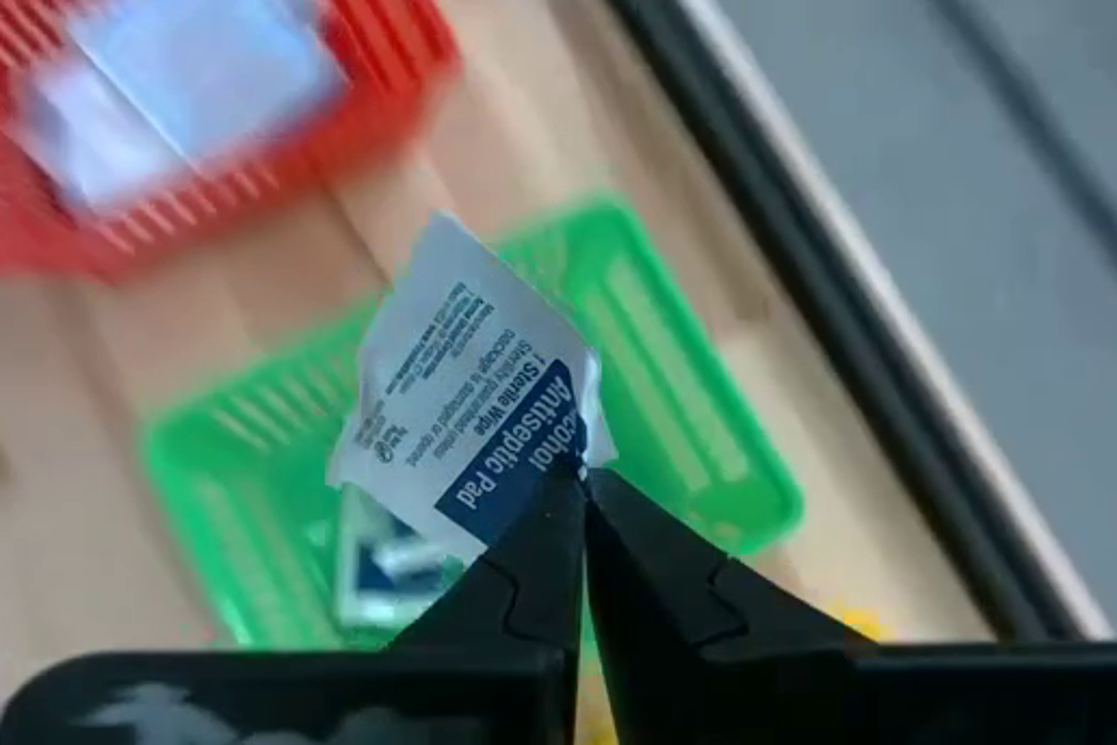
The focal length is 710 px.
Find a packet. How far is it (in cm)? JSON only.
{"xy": [477, 410], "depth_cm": 10.9}
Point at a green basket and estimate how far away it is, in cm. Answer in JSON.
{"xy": [237, 447], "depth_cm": 21.8}
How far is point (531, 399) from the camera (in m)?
0.11
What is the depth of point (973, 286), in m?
1.01
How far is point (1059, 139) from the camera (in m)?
1.10
